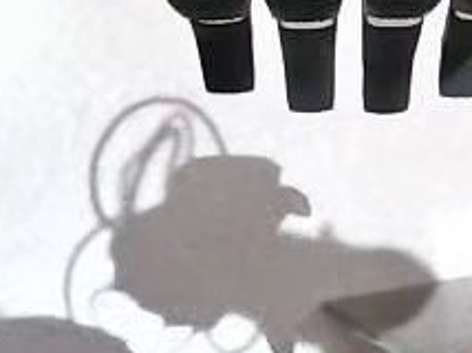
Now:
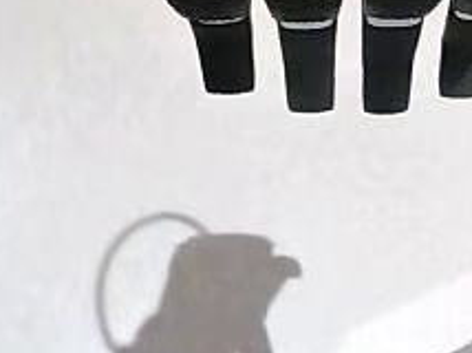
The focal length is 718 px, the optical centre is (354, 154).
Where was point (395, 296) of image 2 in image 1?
[453, 201]
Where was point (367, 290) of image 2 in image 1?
[426, 185]
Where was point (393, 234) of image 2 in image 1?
[469, 138]
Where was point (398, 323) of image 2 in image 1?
[448, 228]
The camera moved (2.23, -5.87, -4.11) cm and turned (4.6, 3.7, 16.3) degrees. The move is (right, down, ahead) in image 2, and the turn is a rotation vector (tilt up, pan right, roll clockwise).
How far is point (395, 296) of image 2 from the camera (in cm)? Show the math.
Same point in image 1: (453, 201)
Lens distortion: small
Without the rotation = (453, 201) rotated by (-4.6, -3.7, -16.3) degrees = (425, 235)
Shift in y = 235 - 296 = -61 px
Pixels from centre = 235 - 154 = 81 px
Depth = (focal length · move down - pixels from centre · move ahead) / shift = (718 · (-5.87) - 81 · (-4.11)) / (-61) = (-4214.66 - (-332.91)) / (-61) = -3881.75 / (-61) = 63.6 cm
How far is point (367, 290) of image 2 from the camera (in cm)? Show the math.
Same point in image 1: (426, 185)
Lens distortion: small
Without the rotation = (426, 185) rotated by (-4.6, -3.7, -16.3) degrees = (394, 227)
Shift in y = 227 - 290 = -63 px
Pixels from centre = 227 - 154 = 73 px
Depth = (focal length · move down - pixels from centre · move ahead) / shift = (718 · (-5.87) - 73 · (-4.11)) / (-63) = (-4214.66 - (-300.03)) / (-63) = -3914.63 / (-63) = 62.1 cm
